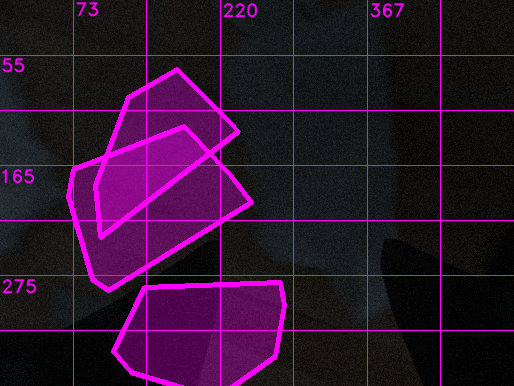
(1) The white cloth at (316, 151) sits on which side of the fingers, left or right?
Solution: Right.
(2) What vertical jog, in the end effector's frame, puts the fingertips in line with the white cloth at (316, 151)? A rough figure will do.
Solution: Up: 1 cm.
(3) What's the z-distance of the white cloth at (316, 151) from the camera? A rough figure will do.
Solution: 19 cm.
